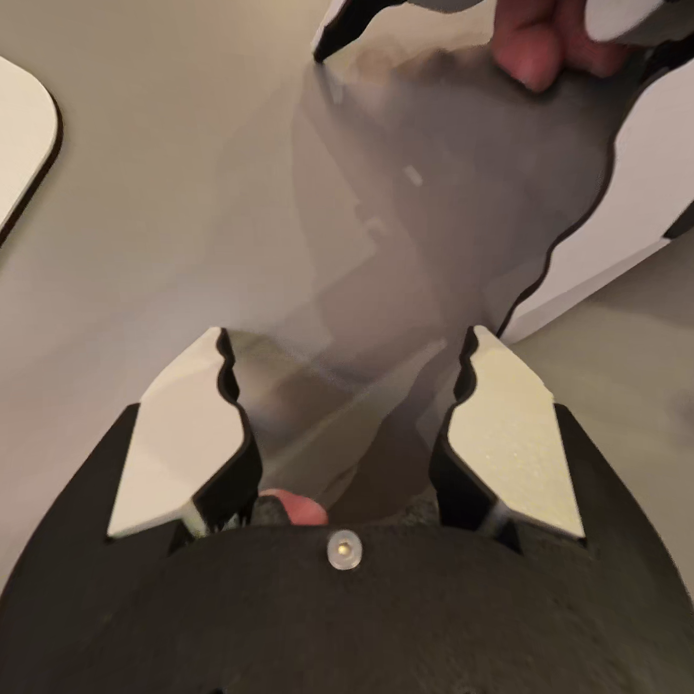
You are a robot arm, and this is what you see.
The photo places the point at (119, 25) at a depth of 14.4 cm.
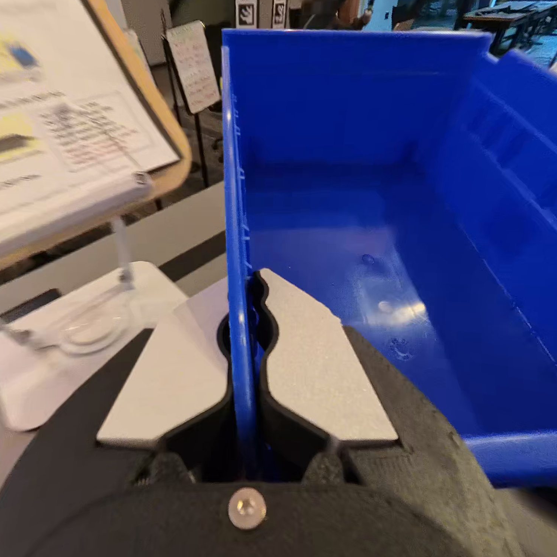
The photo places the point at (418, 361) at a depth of 19.4 cm.
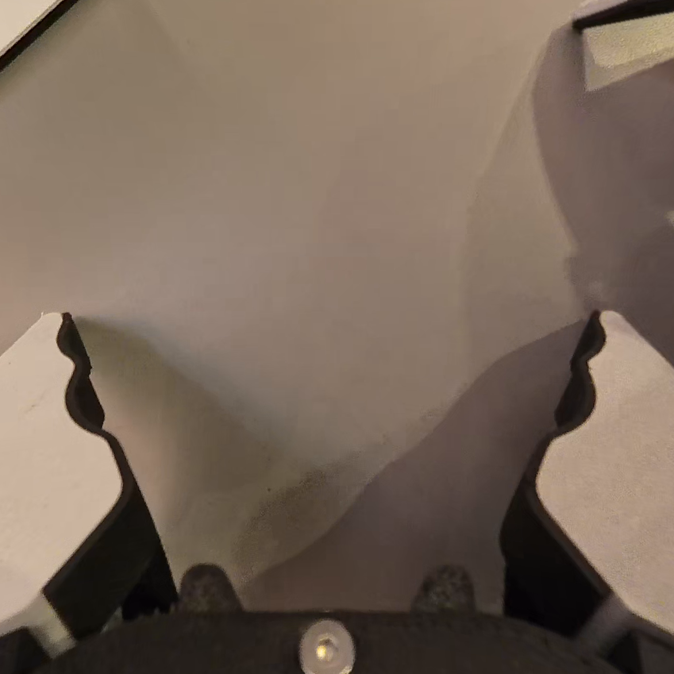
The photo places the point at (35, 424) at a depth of 8.1 cm.
